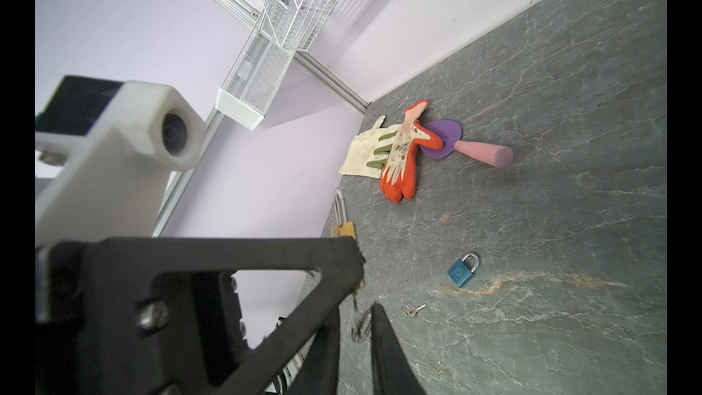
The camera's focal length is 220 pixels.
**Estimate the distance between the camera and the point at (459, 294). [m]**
0.286 m

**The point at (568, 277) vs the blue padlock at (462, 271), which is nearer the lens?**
the point at (568, 277)

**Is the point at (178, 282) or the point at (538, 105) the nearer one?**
the point at (178, 282)

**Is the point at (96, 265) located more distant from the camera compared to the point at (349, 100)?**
no

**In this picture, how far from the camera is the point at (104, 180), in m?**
0.087 m

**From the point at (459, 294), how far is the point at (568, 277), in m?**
0.113 m

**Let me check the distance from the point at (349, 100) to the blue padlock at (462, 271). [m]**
0.672 m

